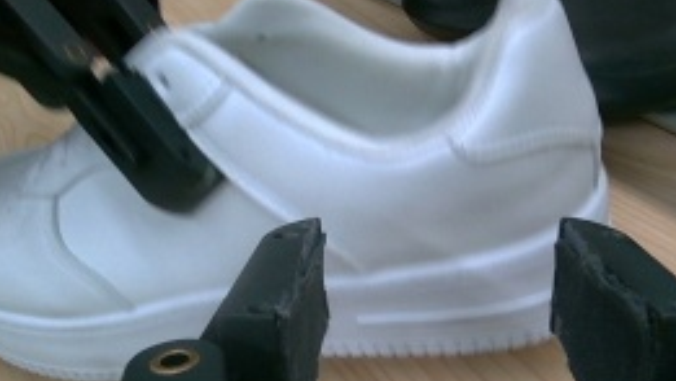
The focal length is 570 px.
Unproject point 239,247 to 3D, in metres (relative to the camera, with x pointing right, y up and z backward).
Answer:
(-0.030, -0.018, -0.177)

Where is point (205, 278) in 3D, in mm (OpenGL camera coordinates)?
(-41, -28, -183)

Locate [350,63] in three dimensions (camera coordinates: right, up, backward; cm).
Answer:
(0.5, 4.5, -20.4)

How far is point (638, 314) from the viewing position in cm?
6.9

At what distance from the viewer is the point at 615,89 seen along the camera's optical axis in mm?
233

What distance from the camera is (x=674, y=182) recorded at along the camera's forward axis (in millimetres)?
232

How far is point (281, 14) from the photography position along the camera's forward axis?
19.3cm

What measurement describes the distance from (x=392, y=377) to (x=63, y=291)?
118 millimetres

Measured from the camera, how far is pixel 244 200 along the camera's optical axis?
0.171m

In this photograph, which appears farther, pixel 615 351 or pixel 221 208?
pixel 221 208

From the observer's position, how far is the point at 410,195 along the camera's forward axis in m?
0.160

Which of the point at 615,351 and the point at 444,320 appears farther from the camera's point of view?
the point at 444,320

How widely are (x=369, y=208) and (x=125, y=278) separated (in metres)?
0.085

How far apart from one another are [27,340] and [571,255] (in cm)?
19.3

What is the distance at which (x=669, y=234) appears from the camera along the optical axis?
0.216m

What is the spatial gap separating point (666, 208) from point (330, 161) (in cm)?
15.5

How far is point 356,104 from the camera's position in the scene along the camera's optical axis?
0.212m

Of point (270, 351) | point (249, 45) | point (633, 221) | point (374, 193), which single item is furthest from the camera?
point (633, 221)

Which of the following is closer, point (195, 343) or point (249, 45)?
point (195, 343)

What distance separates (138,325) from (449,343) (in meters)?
0.104

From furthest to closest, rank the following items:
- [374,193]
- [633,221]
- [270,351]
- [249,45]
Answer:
[633,221] > [249,45] > [374,193] > [270,351]

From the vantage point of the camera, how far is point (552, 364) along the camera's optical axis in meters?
0.194

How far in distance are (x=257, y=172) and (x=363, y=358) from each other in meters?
0.093
